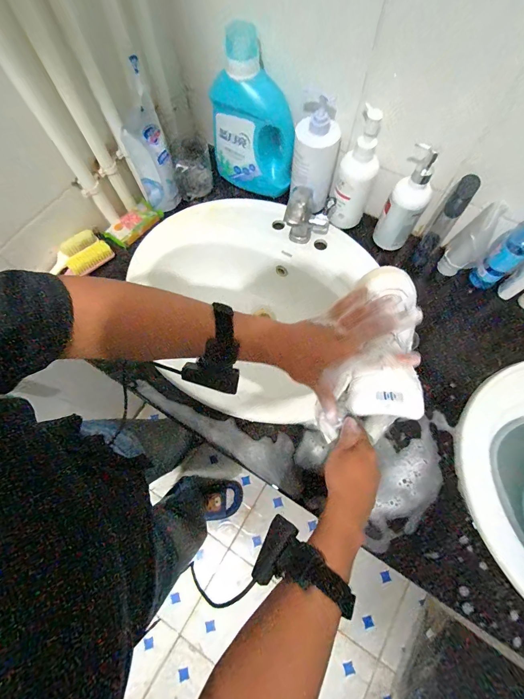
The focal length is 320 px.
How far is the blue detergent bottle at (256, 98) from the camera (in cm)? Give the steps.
Edge pixels: (244, 20), (261, 196)
Actual size: about 34.3 cm
Apparent size = sqrt((261 - 244)^2 + (196 - 20)^2) = 177 px
Distance = focal length * actual size / apparent size = 320 * 34.3 / 177 = 62.0 cm
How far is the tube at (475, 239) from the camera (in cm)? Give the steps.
Edge pixels: (436, 269), (506, 205)
Actual size: about 17.6 cm
Apparent size = sqrt((506 - 436)^2 + (269 - 205)^2) = 95 px
Distance = focal length * actual size / apparent size = 320 * 17.6 / 95 = 59.3 cm
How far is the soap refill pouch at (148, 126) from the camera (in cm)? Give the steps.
Edge pixels: (127, 59), (177, 206)
Actual size: about 30.4 cm
Apparent size = sqrt((177 - 127)^2 + (206 - 59)^2) = 155 px
Distance = focal length * actual size / apparent size = 320 * 30.4 / 155 = 62.8 cm
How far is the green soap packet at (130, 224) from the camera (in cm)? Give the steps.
Edge pixels: (113, 242), (153, 208)
Actual size: about 11.0 cm
Apparent size = sqrt((153 - 113)^2 + (242 - 208)^2) = 52 px
Distance = focal length * actual size / apparent size = 320 * 11.0 / 52 = 67.7 cm
